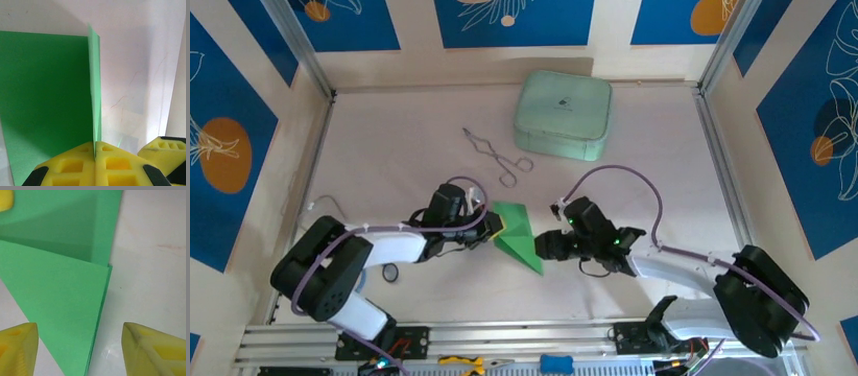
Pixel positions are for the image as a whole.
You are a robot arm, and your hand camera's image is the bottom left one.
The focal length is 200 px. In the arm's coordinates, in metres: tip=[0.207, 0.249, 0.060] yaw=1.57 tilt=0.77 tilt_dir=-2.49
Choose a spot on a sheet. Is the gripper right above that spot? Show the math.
Sheet: at (58, 277)
Going straight down, the gripper lands at: (116, 318)
Offset right in the picture ≈ -0.035 m
Offset up in the picture ≈ 0.028 m
Picture right, in the arm's axes = (cos(yaw), sin(yaw)) = (cos(1.57), sin(1.57)) = (0.001, 1.000)
Picture up, in the arm's axes = (-sin(yaw), cos(yaw)) = (-1.000, 0.001)
Move = offset right × picture right + offset up × picture up = -0.035 × (0.001, 1.000) + 0.028 × (-1.000, 0.001) = (-0.028, -0.035) m
Goal = tip + move = (0.207, 0.249) + (-0.028, -0.035) = (0.179, 0.214) m
Distance to move = √((-0.028)² + (-0.035)²) = 0.045 m
Lined up (within 0.02 m)? 0.045 ≥ 0.02, so no
